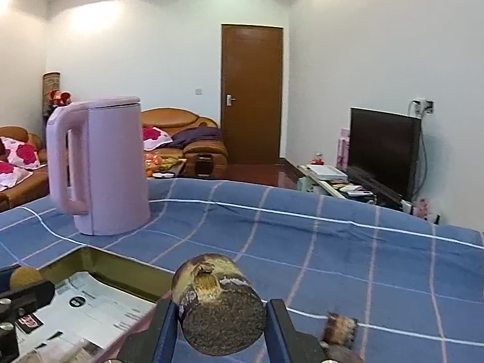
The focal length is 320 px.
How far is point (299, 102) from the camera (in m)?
3.660
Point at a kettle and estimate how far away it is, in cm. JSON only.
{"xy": [93, 138], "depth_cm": 42.2}
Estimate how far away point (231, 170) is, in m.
4.040
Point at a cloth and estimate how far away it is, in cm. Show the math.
Location: (184, 138)
Edges: (170, 141), (220, 130)
Size in pixels = √((220 - 170)² + (141 - 130)²) = 51 px
Actual size ≈ 60.3 cm
Distance from the camera = focal length · actual size / size in pixels = 320 · 60.3 / 51 = 378.4 cm
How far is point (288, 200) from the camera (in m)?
0.470
